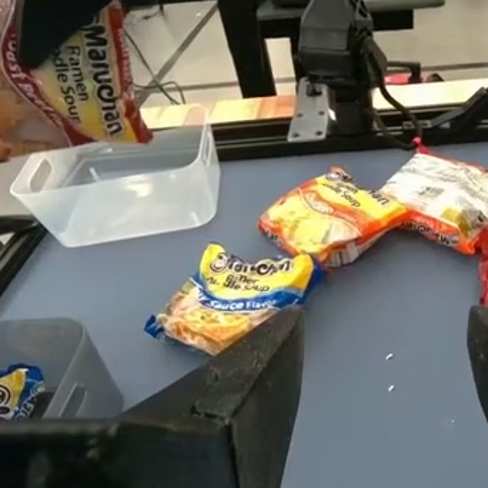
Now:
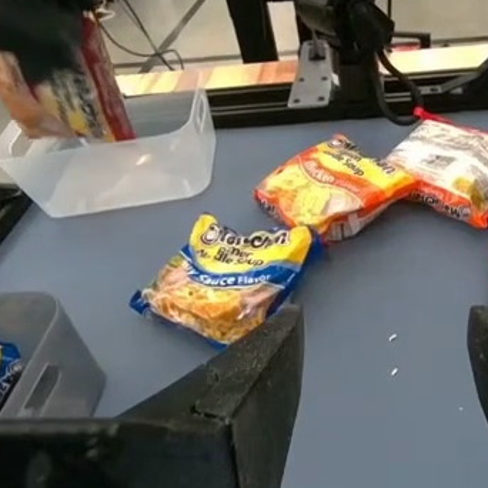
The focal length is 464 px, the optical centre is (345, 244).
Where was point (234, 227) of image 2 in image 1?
[241, 256]
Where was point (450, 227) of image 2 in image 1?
[440, 254]
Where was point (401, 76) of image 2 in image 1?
[398, 108]
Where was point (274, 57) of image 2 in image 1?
[273, 91]
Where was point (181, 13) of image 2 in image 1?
[178, 41]
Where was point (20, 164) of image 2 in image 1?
[38, 198]
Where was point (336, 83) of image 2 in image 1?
[332, 118]
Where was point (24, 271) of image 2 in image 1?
[42, 298]
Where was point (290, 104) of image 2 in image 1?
[289, 138]
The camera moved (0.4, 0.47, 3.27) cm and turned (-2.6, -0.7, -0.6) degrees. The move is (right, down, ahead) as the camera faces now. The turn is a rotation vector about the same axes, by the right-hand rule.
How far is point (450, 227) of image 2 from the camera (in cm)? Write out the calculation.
Same point in image 1: (440, 254)
Lens distortion: small
With the camera's turn undone = (440, 254) rotated by (2.6, 0.7, 0.6) degrees = (446, 234)
Shift in y = 234 − 227 = 7 px, too small to triangulate
Depth by eye ≈ 40.9 cm
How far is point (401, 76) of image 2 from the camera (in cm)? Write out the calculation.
Same point in image 1: (398, 108)
Lens distortion: small
With the camera's turn undone = (398, 108) rotated by (2.6, 0.7, 0.6) degrees = (406, 85)
Shift in y = 85 − 76 = 9 px, too small to triangulate
Depth by eye ≈ 54.6 cm
